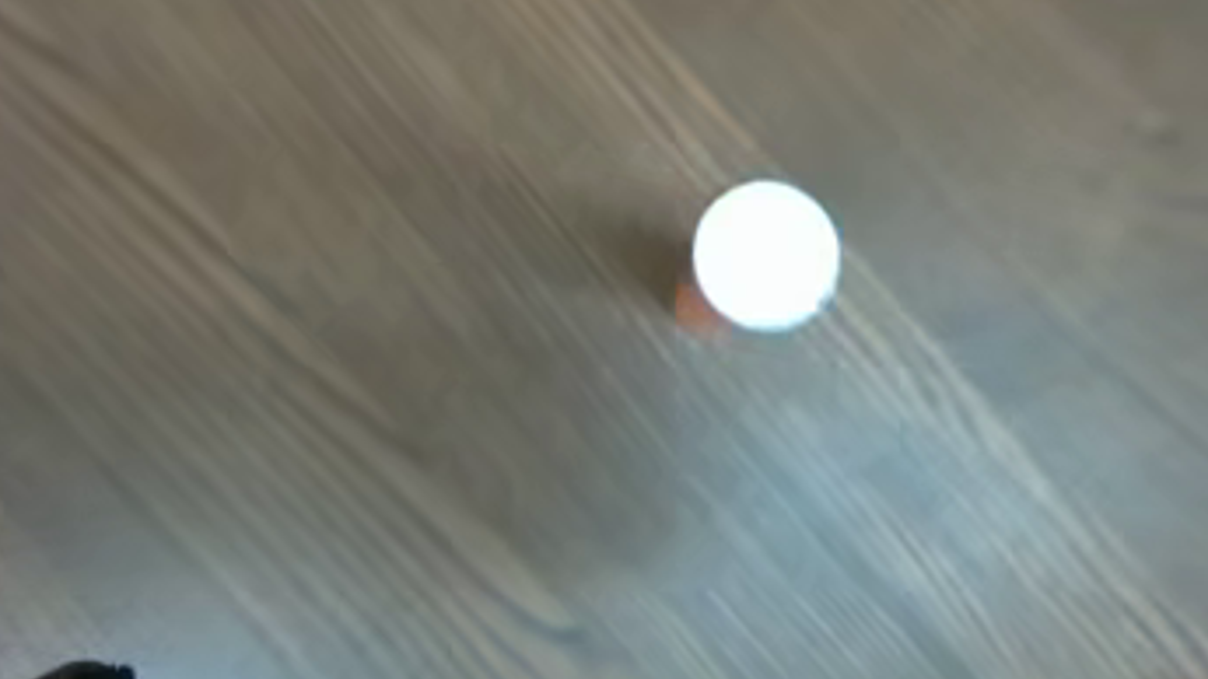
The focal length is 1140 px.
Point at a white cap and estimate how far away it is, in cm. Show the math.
Position in the image: (765, 250)
Edges: (766, 180), (766, 330)
Apparent span = 330 − 180 = 150 px
Actual span ≈ 3.6 cm
Depth = focal length × actual span ÷ apparent span = 1140 × 3.6 ÷ 150 = 27.4 cm
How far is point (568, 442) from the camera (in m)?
0.398
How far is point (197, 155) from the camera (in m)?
0.394
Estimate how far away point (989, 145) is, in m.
0.414
